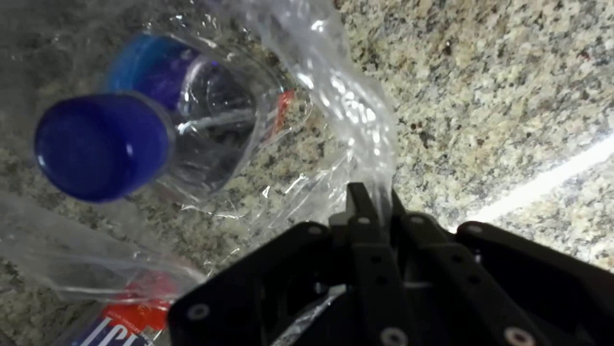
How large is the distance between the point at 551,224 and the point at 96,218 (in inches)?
14.86

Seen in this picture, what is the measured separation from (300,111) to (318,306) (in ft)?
0.565

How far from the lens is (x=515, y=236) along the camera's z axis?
116 mm

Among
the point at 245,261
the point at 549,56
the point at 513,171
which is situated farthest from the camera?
the point at 513,171

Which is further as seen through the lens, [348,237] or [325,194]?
[325,194]

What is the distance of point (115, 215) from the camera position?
0.306 m

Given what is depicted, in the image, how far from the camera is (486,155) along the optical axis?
0.264 metres

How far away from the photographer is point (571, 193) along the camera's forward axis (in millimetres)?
266

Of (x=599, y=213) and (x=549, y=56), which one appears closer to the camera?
(x=549, y=56)

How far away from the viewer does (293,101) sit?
0.265 meters

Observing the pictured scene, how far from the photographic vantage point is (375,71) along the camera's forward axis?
9.98 inches

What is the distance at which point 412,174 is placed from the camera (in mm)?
273

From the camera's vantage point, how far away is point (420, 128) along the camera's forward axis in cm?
26.2

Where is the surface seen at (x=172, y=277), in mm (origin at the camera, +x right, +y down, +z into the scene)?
(-119, 90, 307)

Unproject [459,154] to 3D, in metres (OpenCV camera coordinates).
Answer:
(0.113, -0.014, 0.266)

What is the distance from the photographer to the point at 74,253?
12.16 inches

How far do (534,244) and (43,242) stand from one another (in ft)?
1.199

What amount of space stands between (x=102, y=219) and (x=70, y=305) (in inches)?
3.07

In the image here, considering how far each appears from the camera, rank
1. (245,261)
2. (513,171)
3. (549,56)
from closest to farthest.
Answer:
1. (245,261)
2. (549,56)
3. (513,171)

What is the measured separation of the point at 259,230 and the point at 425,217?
19.3cm

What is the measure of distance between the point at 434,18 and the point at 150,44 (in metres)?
0.186

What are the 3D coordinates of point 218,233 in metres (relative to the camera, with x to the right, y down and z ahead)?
(-0.078, 0.052, 0.304)

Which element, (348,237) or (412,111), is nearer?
(348,237)
